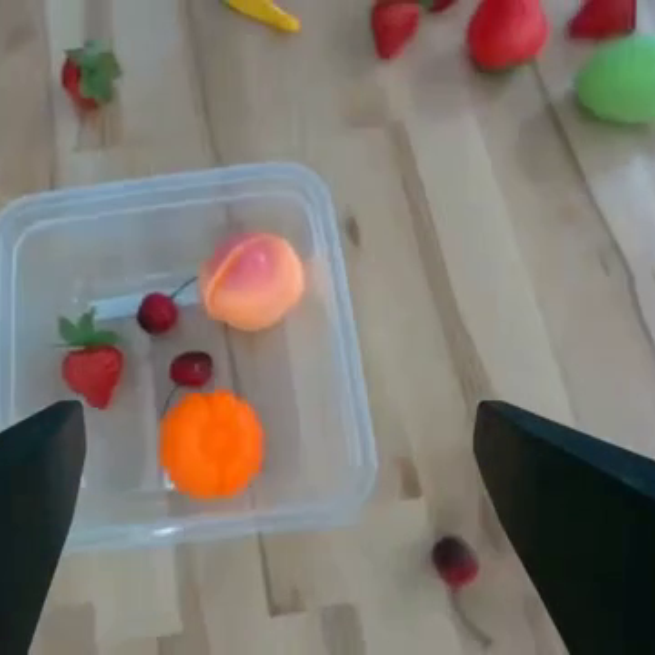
If a vertical line swept across the image from right to left, which would it hit last: the strawberry at x=91, y=364 or the pink-orange ball at x=255, y=281?
A. the pink-orange ball
B. the strawberry
B
Sweeping a vertical line from the image's left edge toward its right, would it reach the orange ball at x=210, y=444 before the strawberry at x=91, y=364?
A. yes
B. no
B
